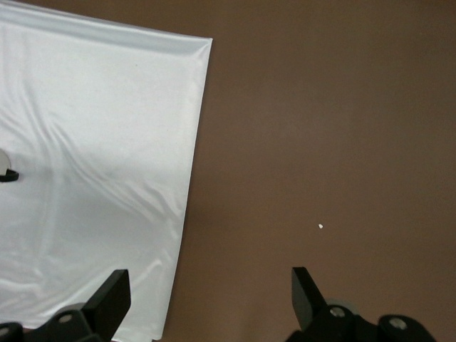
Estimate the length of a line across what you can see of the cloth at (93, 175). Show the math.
Physical span ~ 38.7 cm
Endpoints: (11, 163), (187, 190)
Apparent span = sqrt((187 - 11)**2 + (190 - 163)**2) = 178 px
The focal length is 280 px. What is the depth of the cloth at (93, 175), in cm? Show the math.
Depth = focal length * physical span / apparent span = 280 * 38.7 / 178 = 60.9 cm
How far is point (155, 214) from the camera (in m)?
0.605
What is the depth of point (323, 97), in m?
0.584
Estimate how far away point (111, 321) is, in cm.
12.7
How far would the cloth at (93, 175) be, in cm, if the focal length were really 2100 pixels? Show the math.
Depth = focal length * physical span / apparent span = 2100 * 38.7 / 178 = 456.6 cm
